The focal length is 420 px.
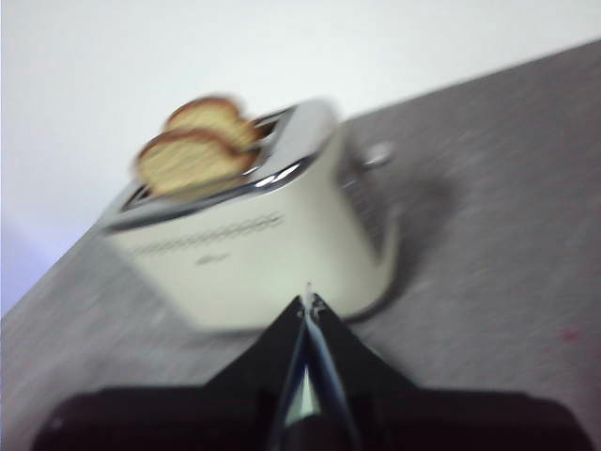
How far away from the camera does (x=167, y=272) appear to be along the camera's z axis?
0.412 m

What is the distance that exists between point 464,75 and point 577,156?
32.0 centimetres

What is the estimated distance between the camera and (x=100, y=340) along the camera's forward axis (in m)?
0.591

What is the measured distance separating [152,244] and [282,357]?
0.329 meters

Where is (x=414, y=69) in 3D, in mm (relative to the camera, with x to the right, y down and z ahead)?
(182, -265, 725)

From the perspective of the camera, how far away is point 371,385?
0.080 meters

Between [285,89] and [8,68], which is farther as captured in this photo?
[8,68]

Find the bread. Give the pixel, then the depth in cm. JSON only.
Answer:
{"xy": [187, 159], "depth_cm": 35.7}

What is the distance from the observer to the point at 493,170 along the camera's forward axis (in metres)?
0.494

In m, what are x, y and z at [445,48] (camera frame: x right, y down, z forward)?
(0.224, -0.287, 0.694)

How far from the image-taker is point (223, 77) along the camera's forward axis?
0.809 metres

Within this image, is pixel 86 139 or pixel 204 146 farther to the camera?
pixel 86 139

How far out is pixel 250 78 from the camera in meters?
0.800

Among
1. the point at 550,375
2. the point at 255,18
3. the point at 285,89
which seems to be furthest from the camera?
the point at 285,89

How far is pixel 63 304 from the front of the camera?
2.419 ft

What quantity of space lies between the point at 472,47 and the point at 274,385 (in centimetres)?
73.3

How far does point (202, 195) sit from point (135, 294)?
0.370m

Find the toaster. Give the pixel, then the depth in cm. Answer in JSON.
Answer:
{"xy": [243, 244], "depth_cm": 35.9}

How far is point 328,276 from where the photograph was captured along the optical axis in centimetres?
36.9
